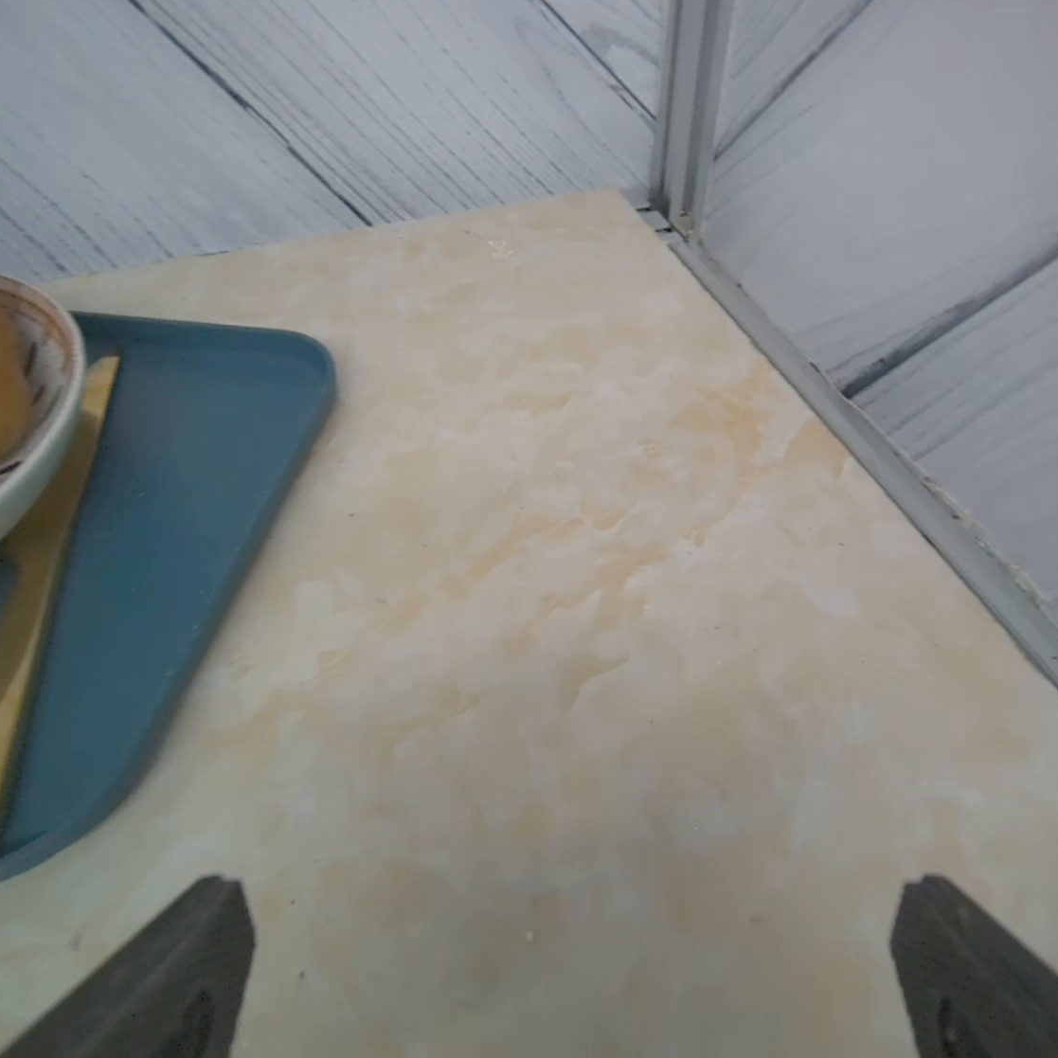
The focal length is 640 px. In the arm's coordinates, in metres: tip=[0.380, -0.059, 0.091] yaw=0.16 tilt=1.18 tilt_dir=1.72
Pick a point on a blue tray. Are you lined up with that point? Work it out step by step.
Blue tray: pixel (213, 483)
Going straight down, the gripper lands at: (588, 969)
Offset right in the image ≈ -0.147 m
Offset up in the image ≈ 0.144 m
Image right, in the arm's axes = (cos(yaw), sin(yaw)) = (cos(0.16), sin(0.16)) = (0.987, 0.159)
Image up, in the arm's axes = (-sin(yaw), cos(yaw)) = (-0.159, 0.987)
Move = offset right · image right + offset up · image up = -0.147 · (0.987, 0.159) + 0.144 · (-0.159, 0.987) = (-0.168, 0.119) m
Goal = tip + move = (0.380, -0.059) + (-0.168, 0.119) = (0.212, 0.060) m
Length of the move = √((-0.168)² + 0.119²) = 0.206 m
Lined up (within 0.02 m)? 0.206 ≥ 0.02, so no
